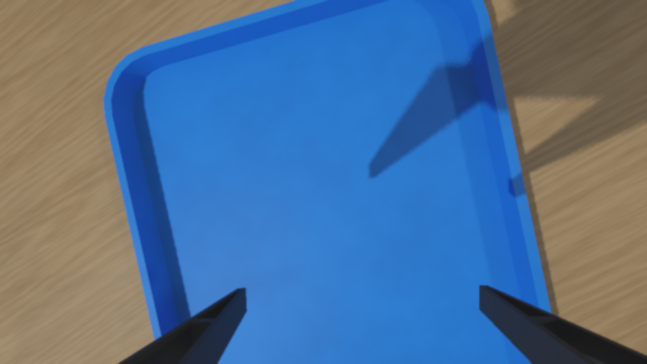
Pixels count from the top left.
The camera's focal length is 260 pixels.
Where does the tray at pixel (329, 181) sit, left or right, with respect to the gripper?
left
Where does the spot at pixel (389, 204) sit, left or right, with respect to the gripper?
right
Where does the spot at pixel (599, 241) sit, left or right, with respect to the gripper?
right
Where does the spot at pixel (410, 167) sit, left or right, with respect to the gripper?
right
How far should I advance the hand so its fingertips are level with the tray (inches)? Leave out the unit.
3.6
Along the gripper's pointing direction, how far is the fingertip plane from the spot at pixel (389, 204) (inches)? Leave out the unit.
3.5
